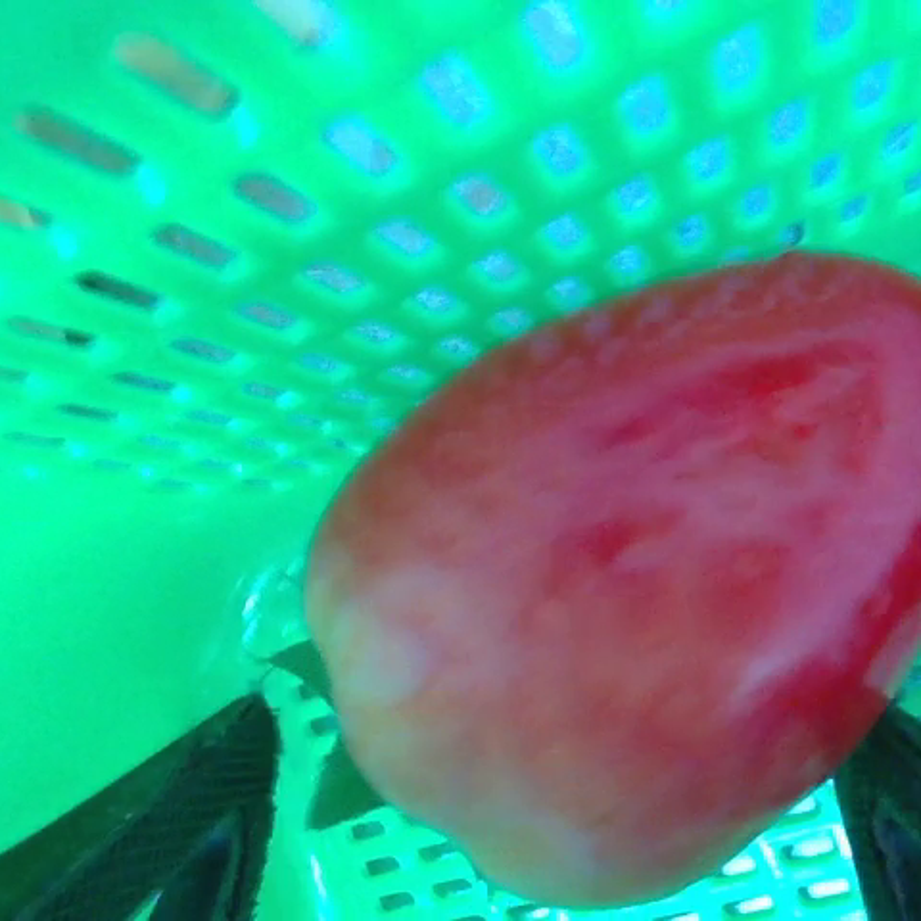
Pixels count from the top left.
Input: What lateral correction lines the TCP up with the red fruit near x=649, y=576, in millimeters? Answer in JSON. Count right as positive.
Output: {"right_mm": 8}
Input: Looking through the gripper camera, what's the vertical distance between the gripper's aim line and the red fruit near x=649, y=576, in millimeters? Answer in JSON. Positive means up.
Output: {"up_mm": 32}
